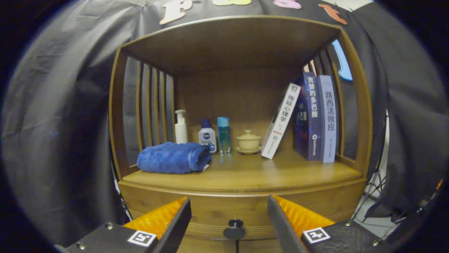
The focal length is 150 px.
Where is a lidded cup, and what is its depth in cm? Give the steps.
Pixel: (248, 141)
Edges: (237, 142), (260, 142)
Size in pixels = 260 - 237 = 23 px
True size ≈ 7.3 cm
Distance = focal length * true size / size in pixels = 150 * 7.3 / 23 = 47.6 cm
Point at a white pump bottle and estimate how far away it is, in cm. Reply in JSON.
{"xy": [180, 127], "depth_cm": 52.1}
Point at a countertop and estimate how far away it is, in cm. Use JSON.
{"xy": [254, 174], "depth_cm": 31.2}
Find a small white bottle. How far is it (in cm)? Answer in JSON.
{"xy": [207, 136], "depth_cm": 52.6}
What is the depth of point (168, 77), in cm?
53.4
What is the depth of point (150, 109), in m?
0.415
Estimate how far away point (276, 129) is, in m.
0.407
